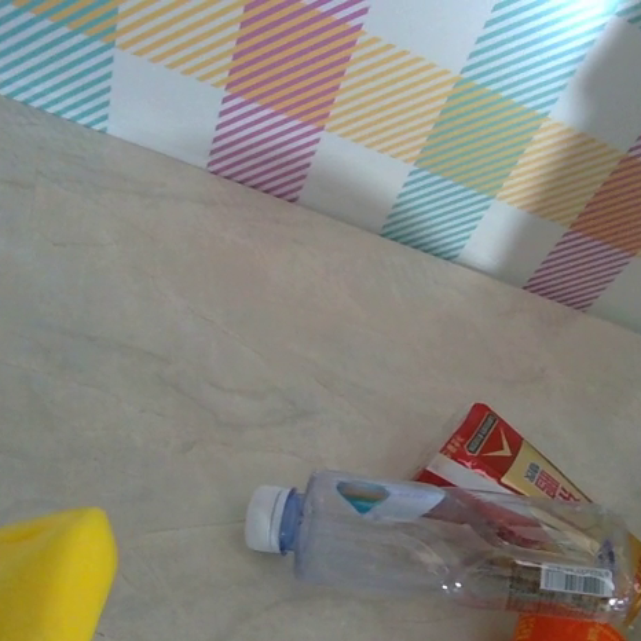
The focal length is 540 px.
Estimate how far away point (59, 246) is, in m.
0.365
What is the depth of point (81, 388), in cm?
30.2
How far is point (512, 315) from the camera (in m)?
0.539
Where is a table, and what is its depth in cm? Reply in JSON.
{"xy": [154, 345], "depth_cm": 34.2}
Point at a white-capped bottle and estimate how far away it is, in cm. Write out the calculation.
Position in the image: (449, 541)
Opposite edges: (440, 596), (455, 487)
Apparent size = √((455 - 440)² + (596 - 487)²) = 110 px
Actual size ≈ 5.0 cm
Depth = focal length · actual size / apparent size = 540 · 5.0 / 110 = 24.5 cm
